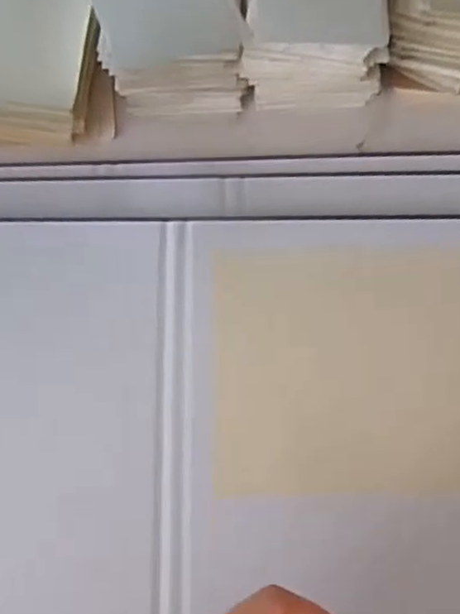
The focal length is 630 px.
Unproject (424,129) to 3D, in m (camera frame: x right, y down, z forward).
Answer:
(0.144, -0.128, 0.481)

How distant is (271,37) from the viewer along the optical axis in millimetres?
434

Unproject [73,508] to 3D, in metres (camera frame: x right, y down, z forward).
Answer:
(-0.149, 0.193, 0.594)

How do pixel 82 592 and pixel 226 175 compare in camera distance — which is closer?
pixel 226 175

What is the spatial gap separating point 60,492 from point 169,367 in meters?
0.264

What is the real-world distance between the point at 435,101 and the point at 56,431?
42.8 centimetres

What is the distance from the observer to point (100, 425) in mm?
626

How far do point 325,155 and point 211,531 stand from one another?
28.0 cm

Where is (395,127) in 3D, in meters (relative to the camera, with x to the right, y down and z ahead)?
(0.123, -0.130, 0.484)

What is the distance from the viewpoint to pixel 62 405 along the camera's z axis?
604 mm

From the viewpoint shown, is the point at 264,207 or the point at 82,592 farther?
the point at 82,592

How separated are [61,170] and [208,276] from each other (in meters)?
0.139

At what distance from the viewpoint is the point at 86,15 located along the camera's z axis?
0.487 meters

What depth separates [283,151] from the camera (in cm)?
48.0

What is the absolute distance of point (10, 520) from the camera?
54.8cm

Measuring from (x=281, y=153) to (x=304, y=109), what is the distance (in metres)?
0.041

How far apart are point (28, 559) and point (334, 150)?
0.429 meters

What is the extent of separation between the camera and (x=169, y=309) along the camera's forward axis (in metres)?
0.415

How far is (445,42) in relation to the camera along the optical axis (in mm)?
449

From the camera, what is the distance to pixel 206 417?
1.275 feet
